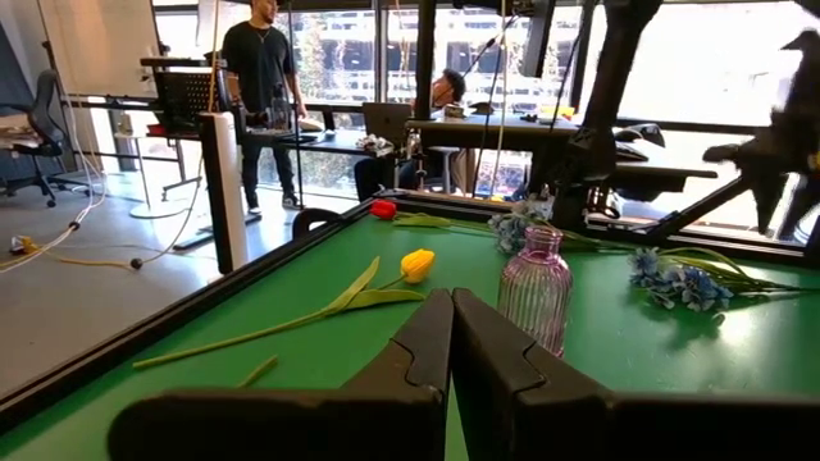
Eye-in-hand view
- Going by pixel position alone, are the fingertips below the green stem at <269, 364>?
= no
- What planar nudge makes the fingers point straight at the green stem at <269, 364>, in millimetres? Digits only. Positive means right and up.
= (-138, -175)
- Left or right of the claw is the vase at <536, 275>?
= right
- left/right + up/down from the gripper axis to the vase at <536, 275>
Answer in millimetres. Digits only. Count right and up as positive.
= (92, -95)
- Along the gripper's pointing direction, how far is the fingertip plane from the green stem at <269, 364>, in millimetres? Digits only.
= 207
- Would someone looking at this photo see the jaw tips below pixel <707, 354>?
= no
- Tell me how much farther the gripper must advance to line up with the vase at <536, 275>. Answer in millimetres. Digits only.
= 221
